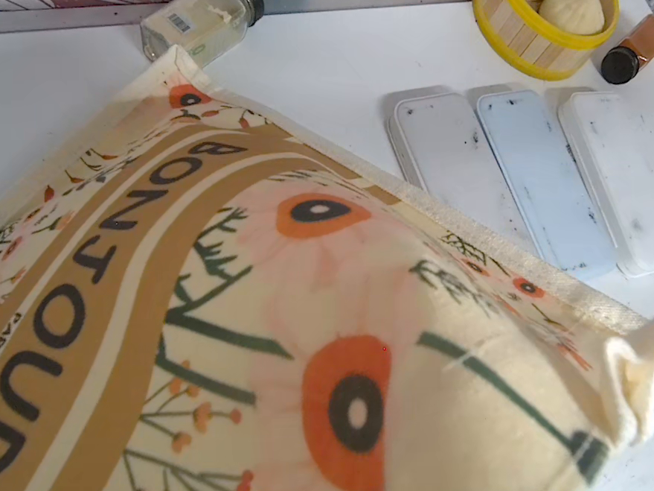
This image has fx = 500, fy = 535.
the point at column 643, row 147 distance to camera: 581 mm.
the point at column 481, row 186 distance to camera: 464 mm.
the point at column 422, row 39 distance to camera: 549 mm.
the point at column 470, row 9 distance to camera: 585 mm.
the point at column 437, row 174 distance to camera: 457 mm.
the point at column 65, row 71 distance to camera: 440 mm.
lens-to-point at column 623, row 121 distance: 545 mm.
